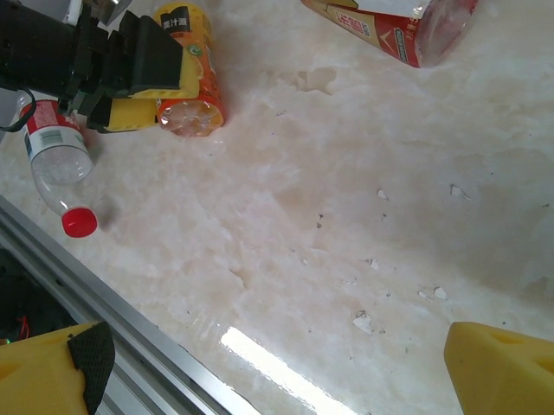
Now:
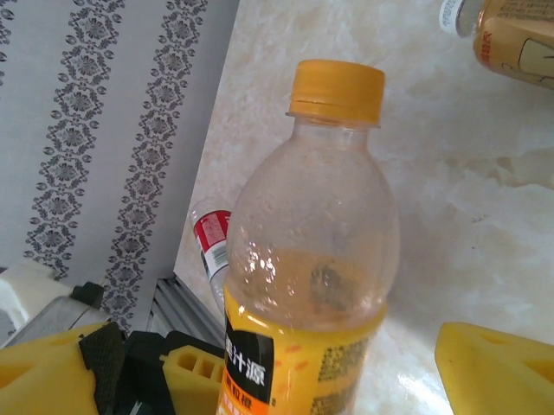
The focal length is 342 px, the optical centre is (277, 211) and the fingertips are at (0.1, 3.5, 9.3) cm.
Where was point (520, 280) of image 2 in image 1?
[297, 153]
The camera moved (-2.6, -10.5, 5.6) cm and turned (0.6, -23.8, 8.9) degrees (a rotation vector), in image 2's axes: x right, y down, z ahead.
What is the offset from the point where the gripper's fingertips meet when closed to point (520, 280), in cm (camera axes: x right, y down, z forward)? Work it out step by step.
Same point in image 1: (297, 153)
Lens distortion: small
Corrected for the turn = (297, 153) rotated by (-0.6, 23.8, -8.9) degrees = (441, 136)
Parallax in y = 136 - 280 = -144 px
Pixels from centre = 136 - 211 = -75 px
Depth = (focal length × move down - pixels from centre × move ahead) / parallax = (342 × (-10.5) - (-75) × 5.6) / (-144) = (-3591 - (-420)) / (-144) = -3171 / (-144) = 22.0 cm
Right of the camera ≈ 15.9 cm
Down from the camera ≈ 4.5 cm
From the fingertips = (right, down, depth) - fingertips = (15.9, 4.5, 22.0) - (0.1, 3.5, 9.3) = (15.8, 1.0, 12.7) cm
Would the fingertips close on that exact spot? no
